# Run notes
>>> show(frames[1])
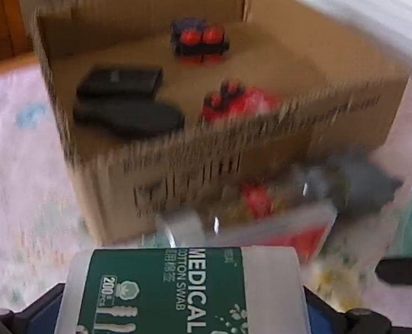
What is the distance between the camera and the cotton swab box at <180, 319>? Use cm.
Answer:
11.6 centimeters
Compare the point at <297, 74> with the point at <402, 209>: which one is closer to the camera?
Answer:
The point at <402, 209>
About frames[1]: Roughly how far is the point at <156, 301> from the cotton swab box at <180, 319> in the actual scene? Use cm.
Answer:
1.0 centimeters
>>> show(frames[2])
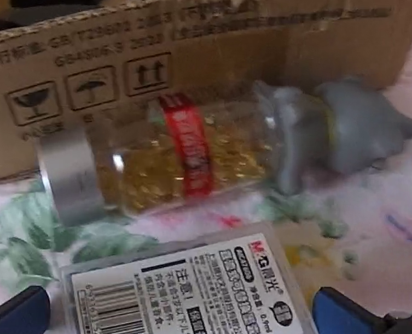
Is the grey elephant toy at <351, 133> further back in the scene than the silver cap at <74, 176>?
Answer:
Yes
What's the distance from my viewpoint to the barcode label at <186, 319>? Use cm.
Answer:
14.6 centimeters
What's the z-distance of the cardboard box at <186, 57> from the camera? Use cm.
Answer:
16.5 centimeters
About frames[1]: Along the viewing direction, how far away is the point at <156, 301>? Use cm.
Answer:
12.0 centimeters
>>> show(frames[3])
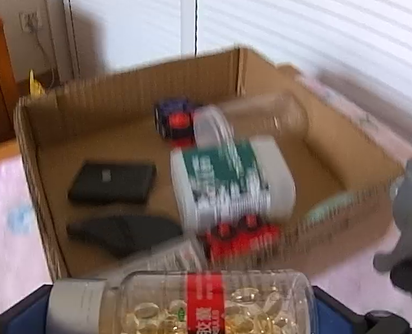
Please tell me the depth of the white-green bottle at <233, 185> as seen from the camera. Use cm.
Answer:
28.9 centimeters
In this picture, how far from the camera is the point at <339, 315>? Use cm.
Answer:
11.1 centimeters
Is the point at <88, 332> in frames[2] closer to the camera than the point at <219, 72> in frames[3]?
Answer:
Yes
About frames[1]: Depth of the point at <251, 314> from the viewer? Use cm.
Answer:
11.7 centimeters
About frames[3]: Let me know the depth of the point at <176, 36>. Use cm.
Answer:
95.2 centimeters
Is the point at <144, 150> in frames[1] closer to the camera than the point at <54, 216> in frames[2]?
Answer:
No
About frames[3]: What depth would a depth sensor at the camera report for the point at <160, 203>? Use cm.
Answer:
33.6 centimeters
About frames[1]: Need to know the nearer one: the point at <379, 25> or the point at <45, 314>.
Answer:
The point at <45, 314>
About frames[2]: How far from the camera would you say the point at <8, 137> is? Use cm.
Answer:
15.8 centimeters
